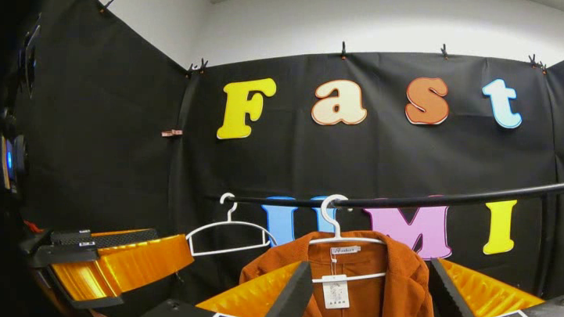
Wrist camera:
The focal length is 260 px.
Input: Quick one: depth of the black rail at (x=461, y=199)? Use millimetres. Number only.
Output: 280
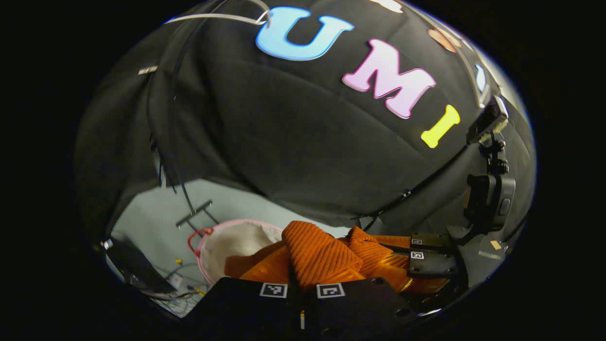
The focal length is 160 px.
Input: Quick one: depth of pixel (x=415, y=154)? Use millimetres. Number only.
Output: 582
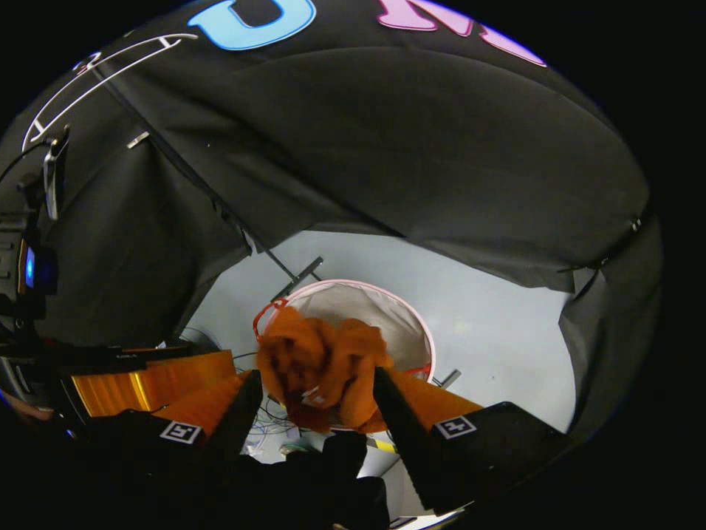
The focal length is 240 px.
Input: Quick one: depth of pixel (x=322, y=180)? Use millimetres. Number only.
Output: 732
